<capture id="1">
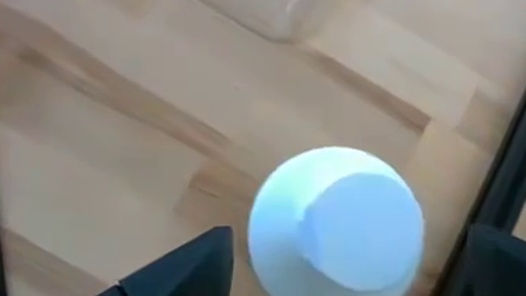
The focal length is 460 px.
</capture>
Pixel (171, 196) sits 10.2 in from the camera.
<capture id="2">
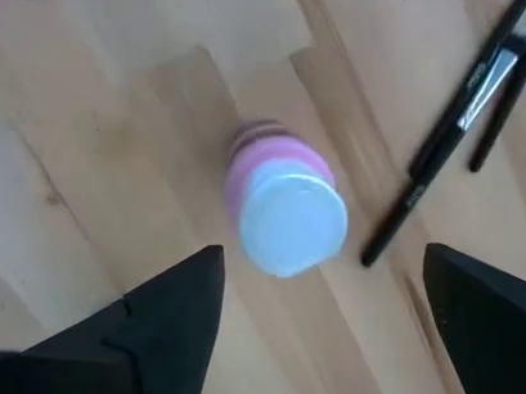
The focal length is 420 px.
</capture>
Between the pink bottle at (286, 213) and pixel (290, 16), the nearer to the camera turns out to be the pink bottle at (286, 213).
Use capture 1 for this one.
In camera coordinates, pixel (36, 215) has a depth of 10.0 in.
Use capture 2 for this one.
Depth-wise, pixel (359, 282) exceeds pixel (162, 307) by 5.7 in.
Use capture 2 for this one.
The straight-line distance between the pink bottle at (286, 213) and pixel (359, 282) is 5.3 in.
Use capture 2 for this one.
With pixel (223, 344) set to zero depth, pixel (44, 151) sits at -1.4 in.
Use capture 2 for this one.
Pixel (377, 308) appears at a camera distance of 8.8 in.
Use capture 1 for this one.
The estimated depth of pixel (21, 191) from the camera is 10.1 in.
